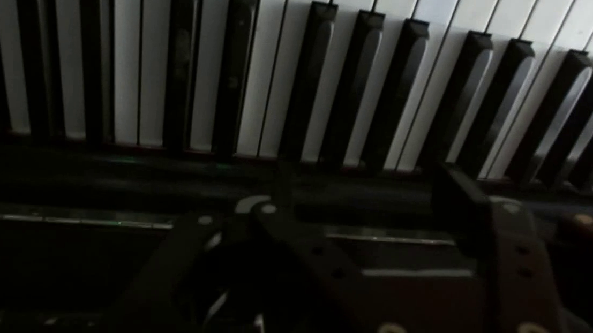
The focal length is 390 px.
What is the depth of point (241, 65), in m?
0.205
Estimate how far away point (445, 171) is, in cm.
15.2
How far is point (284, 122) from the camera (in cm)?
23.2
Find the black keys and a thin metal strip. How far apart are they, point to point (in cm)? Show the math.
Black keys: at (185, 57), depth ≈ 19.9 cm
Thin metal strip: at (62, 220), depth ≈ 19.1 cm
Difference across the image ≈ 10.0 cm
Depth difference = 19.9 - 19.1 = 0.8 cm
Straight-line distance = sqrt(difference across the image^2 + depth difference^2) = sqrt(10.0^2 + 0.8^2) = 10.0 cm
